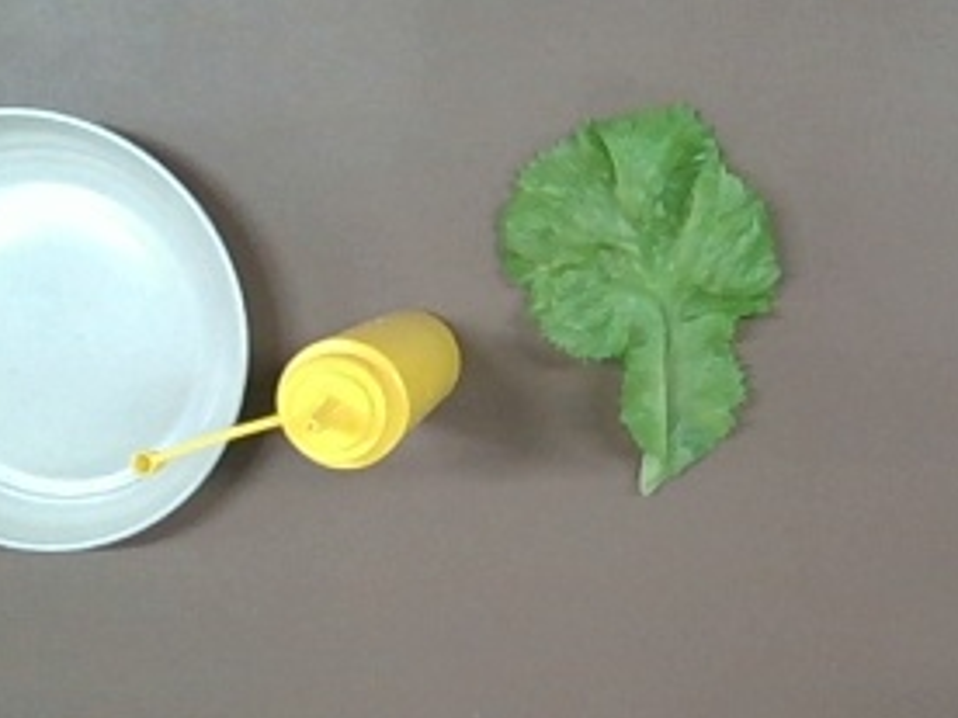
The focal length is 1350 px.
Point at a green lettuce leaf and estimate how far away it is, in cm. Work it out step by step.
Pixel: (633, 241)
Edge pixels: (570, 138), (739, 405)
Apparent size = √((739 - 570)² + (405 - 138)²) = 316 px
True size ≈ 14.1 cm
Depth = focal length × true size / apparent size = 1350 × 14.1 / 316 = 60.2 cm
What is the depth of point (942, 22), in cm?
58.9
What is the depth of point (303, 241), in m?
0.614
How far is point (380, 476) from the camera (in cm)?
63.5
